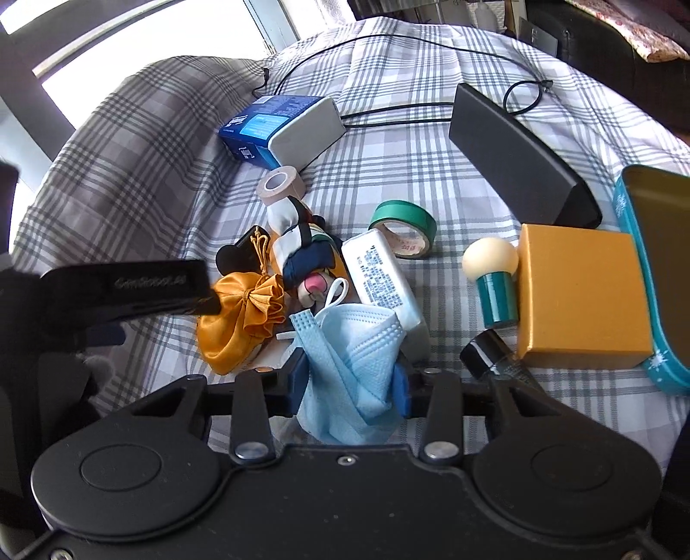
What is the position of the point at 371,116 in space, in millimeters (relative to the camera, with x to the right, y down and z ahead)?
(29, -209, 371)

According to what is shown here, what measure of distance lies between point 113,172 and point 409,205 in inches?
12.48

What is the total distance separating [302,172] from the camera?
352 mm

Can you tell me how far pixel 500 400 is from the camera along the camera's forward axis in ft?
0.242

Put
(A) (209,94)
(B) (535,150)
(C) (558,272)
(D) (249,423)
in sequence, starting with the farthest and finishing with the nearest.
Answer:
(A) (209,94), (B) (535,150), (C) (558,272), (D) (249,423)

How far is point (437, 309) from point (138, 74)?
495mm

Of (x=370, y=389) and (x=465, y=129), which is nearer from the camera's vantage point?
(x=370, y=389)

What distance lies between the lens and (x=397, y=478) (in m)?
0.050

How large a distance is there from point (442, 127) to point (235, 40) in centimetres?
124.6

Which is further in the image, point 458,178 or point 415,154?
point 415,154

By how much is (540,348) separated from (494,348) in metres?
0.027

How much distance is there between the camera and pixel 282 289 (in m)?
0.209

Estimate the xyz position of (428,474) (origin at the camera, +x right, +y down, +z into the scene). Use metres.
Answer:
(0.015, 0.035, 0.050)

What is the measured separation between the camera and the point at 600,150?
0.809 ft

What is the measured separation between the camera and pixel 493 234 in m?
0.228

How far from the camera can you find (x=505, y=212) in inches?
9.18

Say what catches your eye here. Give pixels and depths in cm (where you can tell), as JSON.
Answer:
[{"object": "white tissue packet", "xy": [384, 280], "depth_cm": 17.8}, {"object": "teal tin", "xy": [647, 276]}, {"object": "blue face mask", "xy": [352, 345], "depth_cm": 12.9}, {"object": "striped pouch", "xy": [302, 241], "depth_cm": 22.3}, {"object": "plaid-covered table", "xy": [431, 142], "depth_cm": 30.7}]

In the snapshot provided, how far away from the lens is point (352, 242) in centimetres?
20.1
